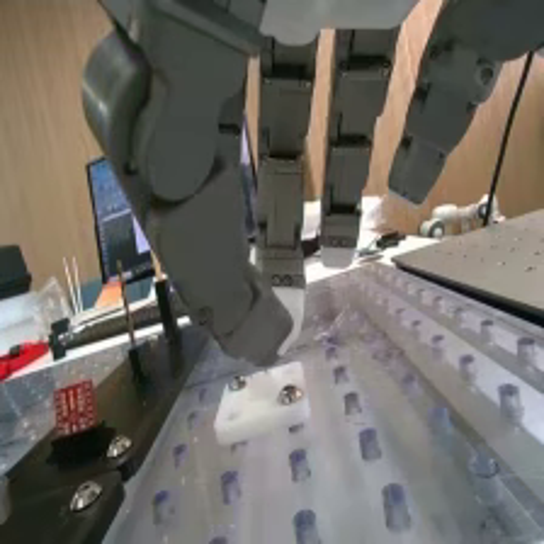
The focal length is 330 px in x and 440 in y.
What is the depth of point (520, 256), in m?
0.242
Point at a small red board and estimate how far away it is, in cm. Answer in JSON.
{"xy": [76, 406], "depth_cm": 15.5}
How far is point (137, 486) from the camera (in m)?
0.127
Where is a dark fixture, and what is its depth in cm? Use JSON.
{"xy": [151, 394], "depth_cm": 18.8}
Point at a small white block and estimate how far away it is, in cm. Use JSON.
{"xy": [261, 404], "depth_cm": 14.1}
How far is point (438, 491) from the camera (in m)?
0.088
